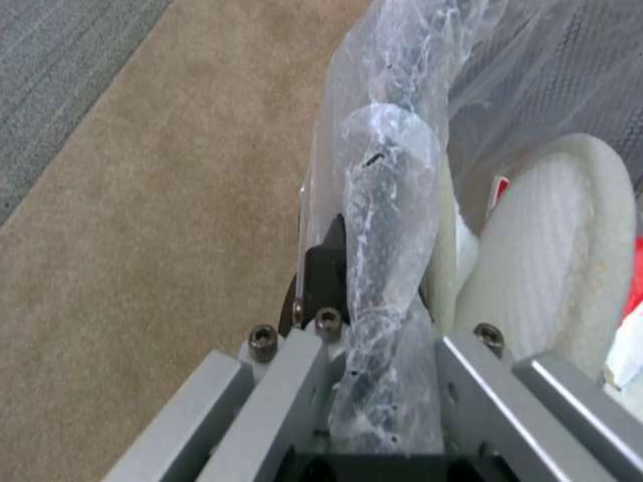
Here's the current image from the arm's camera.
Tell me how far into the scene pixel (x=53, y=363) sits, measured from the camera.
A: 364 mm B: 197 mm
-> A
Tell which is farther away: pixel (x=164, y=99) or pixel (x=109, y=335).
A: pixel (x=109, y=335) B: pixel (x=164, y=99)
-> B
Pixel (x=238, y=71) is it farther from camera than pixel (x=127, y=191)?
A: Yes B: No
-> A
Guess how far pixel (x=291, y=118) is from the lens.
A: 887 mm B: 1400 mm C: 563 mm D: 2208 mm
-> C
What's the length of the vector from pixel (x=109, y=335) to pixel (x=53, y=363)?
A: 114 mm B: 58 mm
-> B
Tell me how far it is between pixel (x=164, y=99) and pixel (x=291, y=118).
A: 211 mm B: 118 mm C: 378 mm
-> A
